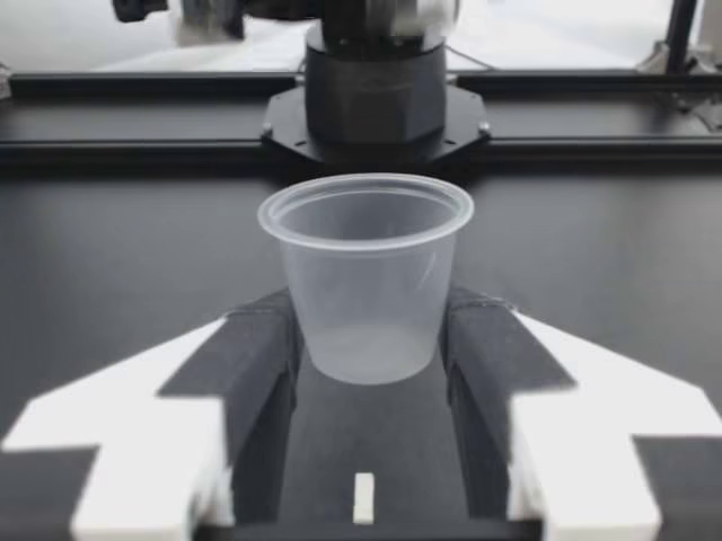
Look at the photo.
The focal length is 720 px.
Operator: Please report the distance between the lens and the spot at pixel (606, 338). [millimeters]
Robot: 427 mm
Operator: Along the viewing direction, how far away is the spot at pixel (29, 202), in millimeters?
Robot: 578 mm
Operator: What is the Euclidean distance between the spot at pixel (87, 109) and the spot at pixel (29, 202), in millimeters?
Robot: 190 mm
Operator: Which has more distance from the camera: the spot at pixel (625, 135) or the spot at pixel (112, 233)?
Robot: The spot at pixel (625, 135)
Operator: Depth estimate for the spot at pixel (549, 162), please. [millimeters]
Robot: 617 mm
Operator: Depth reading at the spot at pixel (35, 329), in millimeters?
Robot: 444 mm
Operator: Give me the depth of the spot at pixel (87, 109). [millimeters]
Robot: 733 mm
